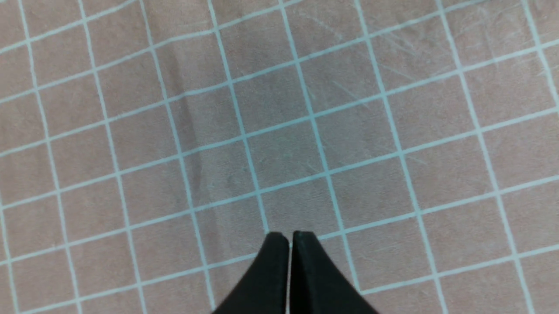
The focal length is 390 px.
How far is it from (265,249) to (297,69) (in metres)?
0.183

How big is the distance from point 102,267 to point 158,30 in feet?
0.558

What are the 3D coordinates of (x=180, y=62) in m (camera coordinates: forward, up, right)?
(0.275, 0.070, -0.070)

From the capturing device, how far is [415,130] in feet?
0.815

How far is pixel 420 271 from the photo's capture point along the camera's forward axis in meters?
0.243

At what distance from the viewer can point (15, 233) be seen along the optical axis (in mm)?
286

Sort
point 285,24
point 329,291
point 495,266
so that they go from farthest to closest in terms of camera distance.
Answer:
point 285,24, point 495,266, point 329,291

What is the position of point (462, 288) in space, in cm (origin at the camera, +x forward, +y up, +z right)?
(23.9, -7.7, 10.9)

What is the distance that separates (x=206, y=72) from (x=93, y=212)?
0.415ft

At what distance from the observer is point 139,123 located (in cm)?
27.7

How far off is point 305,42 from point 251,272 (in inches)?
8.02

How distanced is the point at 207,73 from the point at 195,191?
81 millimetres

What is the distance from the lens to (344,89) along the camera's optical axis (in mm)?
257

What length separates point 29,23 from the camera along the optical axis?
297mm

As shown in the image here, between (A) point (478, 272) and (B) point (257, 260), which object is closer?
(B) point (257, 260)

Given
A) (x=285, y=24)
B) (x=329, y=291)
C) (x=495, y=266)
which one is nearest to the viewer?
(x=329, y=291)

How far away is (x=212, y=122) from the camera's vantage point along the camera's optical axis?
0.269 meters

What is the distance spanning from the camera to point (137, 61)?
0.281m

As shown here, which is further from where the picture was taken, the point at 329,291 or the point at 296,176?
the point at 296,176

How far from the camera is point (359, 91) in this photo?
25.5cm

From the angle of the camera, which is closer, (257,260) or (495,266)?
(257,260)

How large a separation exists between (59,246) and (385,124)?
240 mm

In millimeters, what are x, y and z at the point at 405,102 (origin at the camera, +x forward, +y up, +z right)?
(250, 38, 79)
